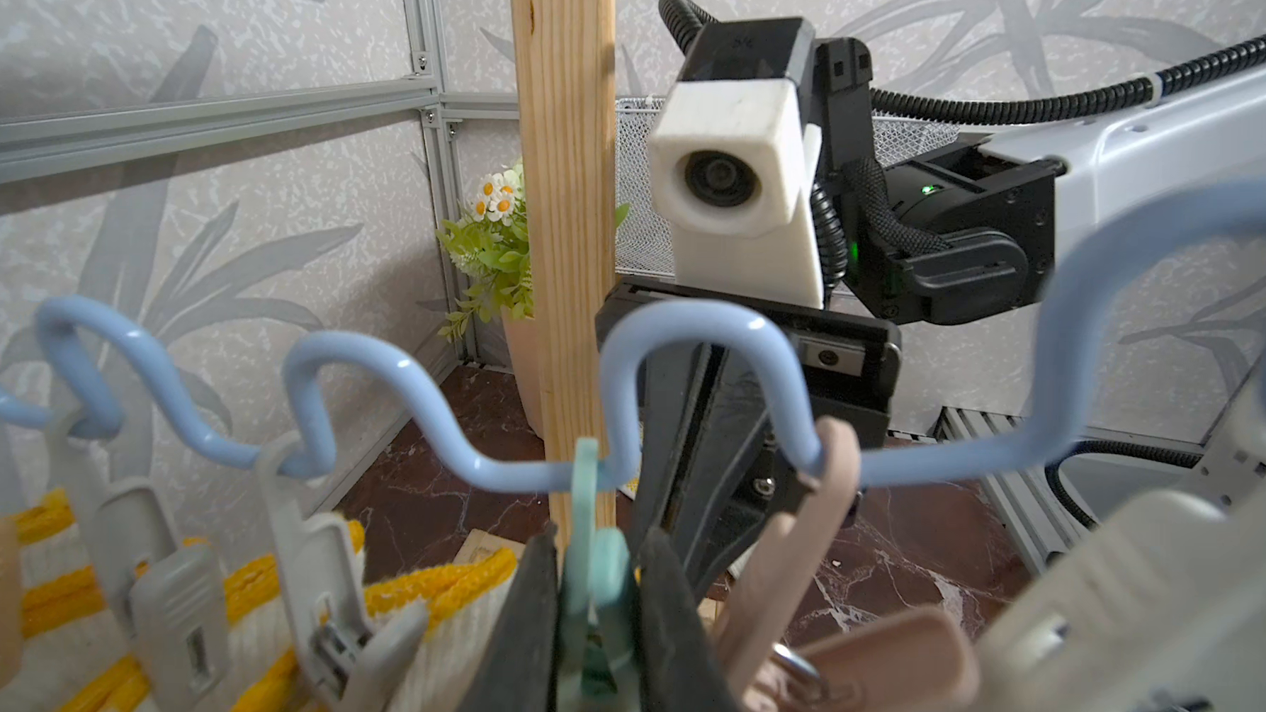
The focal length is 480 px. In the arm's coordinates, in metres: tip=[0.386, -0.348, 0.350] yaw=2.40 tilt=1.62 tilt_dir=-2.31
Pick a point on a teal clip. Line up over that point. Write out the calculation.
Teal clip: at (598, 667)
Spot straight below the gripper: (603, 558)
Error right in the picture ≈ -0.001 m
Error up in the picture ≈ -0.028 m
Picture right, in the arm's axes = (cos(yaw), sin(yaw)) = (cos(2.40), sin(2.40)) = (-0.737, 0.675)
Picture up, in the arm's axes = (-sin(yaw), cos(yaw)) = (-0.675, -0.737)
Move = error right · picture right + error up · picture up = -0.001 · (-0.737, 0.675) + (-0.028) · (-0.675, -0.737) = (0.020, 0.020) m
Goal = tip + move = (0.386, -0.348) + (0.020, 0.020) = (0.406, -0.328) m
Length of the move = √(0.020² + 0.020²) = 0.028 m
Already lined up (within 0.02 m)? 0.028 ≥ 0.02, so no
